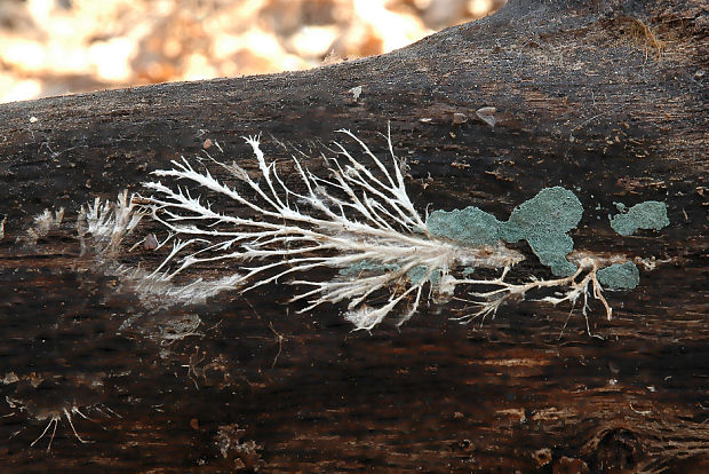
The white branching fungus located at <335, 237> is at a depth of 20 centimeters.
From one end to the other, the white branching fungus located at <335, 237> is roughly 9 centimeters.
